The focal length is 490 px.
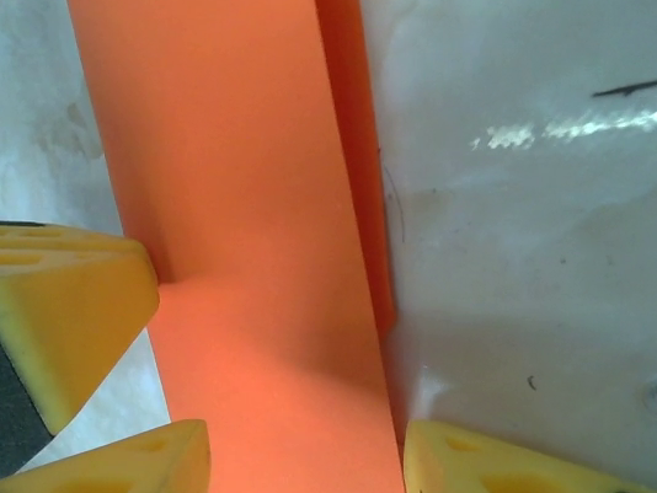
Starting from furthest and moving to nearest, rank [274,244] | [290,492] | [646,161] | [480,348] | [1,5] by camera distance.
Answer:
[1,5] → [290,492] → [274,244] → [480,348] → [646,161]

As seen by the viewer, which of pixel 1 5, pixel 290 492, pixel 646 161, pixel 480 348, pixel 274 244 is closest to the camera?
pixel 646 161

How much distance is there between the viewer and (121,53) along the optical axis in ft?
0.424

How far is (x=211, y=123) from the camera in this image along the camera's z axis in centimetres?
11.2

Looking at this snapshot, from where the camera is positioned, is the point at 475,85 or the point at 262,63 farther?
the point at 262,63

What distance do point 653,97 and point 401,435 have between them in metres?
0.073

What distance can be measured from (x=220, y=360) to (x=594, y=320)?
96 mm

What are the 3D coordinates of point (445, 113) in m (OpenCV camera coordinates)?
(0.018, -0.021, 0.078)

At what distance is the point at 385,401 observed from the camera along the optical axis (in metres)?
0.098

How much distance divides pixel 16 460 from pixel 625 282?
4.03 inches

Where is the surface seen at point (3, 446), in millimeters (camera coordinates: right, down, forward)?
(-56, 35, 80)

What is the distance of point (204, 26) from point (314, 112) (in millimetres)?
36

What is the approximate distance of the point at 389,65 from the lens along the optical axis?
8.2cm

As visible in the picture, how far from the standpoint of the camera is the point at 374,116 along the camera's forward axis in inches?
3.38

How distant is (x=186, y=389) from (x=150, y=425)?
0.046 metres

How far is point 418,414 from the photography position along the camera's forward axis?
9.5 cm

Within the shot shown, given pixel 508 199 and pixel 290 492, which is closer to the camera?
pixel 508 199

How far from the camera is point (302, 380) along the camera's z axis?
112mm

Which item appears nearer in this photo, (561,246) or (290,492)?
(561,246)

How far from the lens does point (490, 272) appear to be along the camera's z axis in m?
0.079

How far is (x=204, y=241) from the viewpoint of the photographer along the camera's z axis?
12.5cm

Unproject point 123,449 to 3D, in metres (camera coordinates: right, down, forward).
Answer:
(-0.032, 0.032, 0.074)
